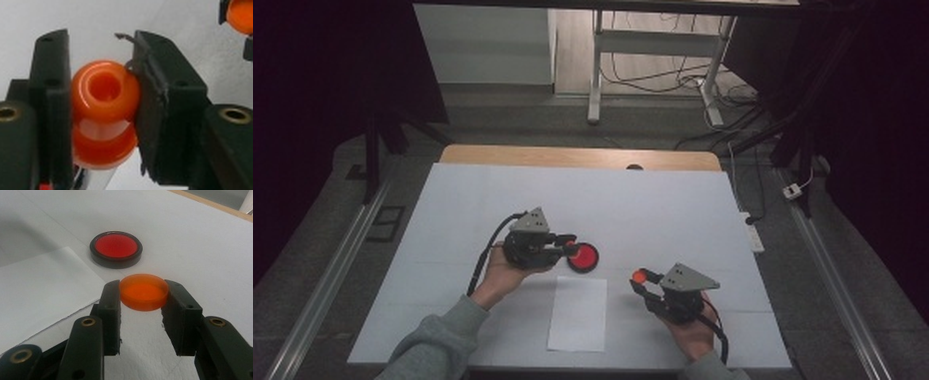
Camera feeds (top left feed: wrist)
the point at column 40, row 86 camera distance:
2.9 inches
the glossy orange plastic spool at column 103, row 114 distance from lens:
3.7 inches
camera depth of the point at column 91, row 122:
3.8 inches
the point at column 106, row 161 distance from lens:
4.0 inches
estimated depth of the point at column 10, row 60:
9.5 inches
